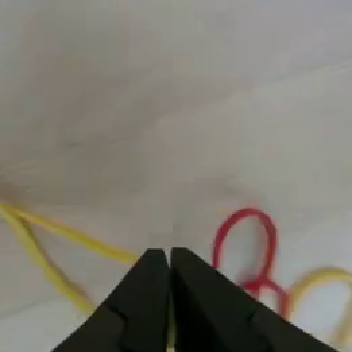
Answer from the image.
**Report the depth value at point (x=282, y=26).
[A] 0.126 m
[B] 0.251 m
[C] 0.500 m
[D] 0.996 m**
A

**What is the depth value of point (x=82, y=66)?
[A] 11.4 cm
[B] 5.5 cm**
A

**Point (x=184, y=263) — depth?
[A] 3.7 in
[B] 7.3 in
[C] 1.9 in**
A

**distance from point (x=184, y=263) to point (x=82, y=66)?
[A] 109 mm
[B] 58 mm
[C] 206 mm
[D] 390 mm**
B

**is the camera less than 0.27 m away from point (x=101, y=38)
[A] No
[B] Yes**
B

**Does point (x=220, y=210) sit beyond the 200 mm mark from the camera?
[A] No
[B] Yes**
A

